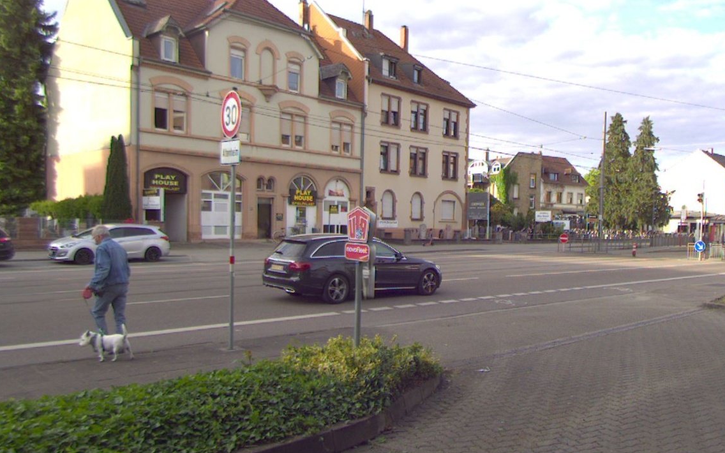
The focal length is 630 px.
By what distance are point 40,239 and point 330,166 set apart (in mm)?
19247

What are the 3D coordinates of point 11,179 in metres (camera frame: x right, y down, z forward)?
(-21.94, -2.76, 42.97)

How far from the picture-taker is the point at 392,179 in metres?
47.5

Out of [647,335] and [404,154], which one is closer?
[647,335]

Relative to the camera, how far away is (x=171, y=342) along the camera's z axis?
941 centimetres

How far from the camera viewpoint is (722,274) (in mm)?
21312

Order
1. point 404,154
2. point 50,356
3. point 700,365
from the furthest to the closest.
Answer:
point 404,154, point 50,356, point 700,365

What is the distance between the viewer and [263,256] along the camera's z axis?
13.0 meters

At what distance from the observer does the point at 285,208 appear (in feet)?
135

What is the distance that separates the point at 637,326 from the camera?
10294 mm

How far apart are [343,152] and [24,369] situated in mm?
37532

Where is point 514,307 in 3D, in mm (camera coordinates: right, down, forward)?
(3270, 1656, 13158)

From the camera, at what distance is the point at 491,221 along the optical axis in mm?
58025

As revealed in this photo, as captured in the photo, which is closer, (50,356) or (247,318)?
(50,356)

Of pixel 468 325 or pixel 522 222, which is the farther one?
pixel 522 222

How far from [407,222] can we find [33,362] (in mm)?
41838

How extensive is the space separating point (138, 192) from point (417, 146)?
72.8ft

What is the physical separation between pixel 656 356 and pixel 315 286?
7556 mm

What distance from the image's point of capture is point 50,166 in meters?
42.5

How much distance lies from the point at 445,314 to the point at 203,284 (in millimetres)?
6678

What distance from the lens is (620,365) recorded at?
24.0 feet

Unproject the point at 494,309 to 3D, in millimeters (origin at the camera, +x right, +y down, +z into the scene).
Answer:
(2736, 1634, 12634)

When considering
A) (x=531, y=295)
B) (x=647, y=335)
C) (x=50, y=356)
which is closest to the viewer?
(x=50, y=356)
